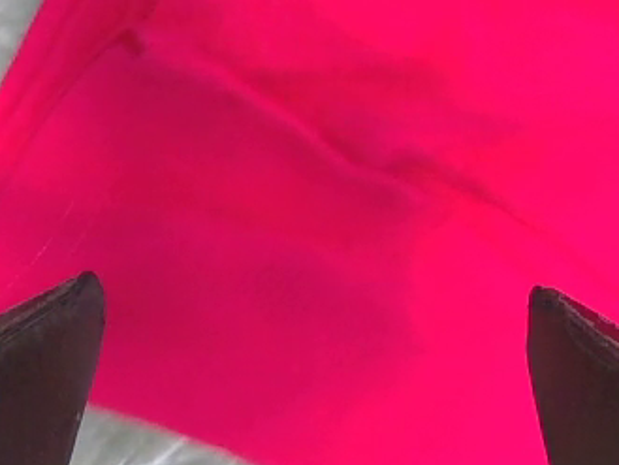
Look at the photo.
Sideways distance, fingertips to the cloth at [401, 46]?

2.1 cm right

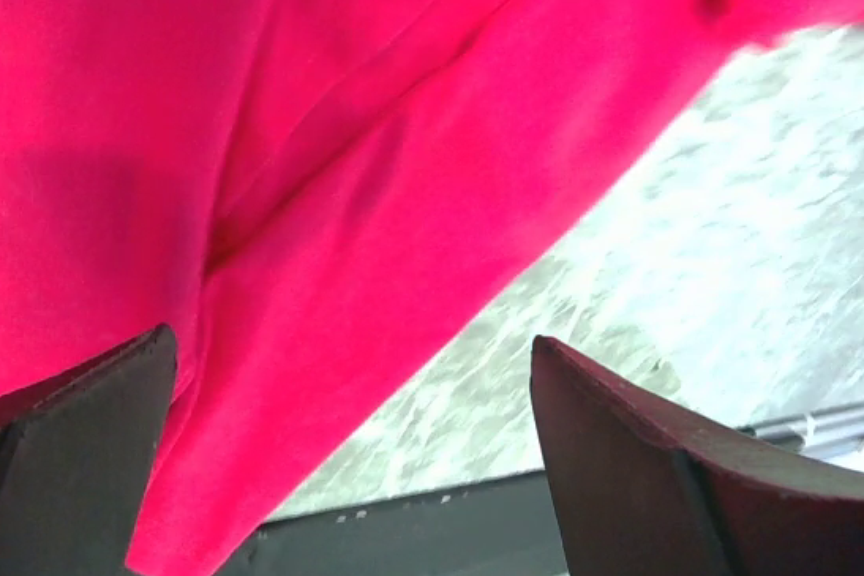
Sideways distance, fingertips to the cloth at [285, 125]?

2.1 cm left

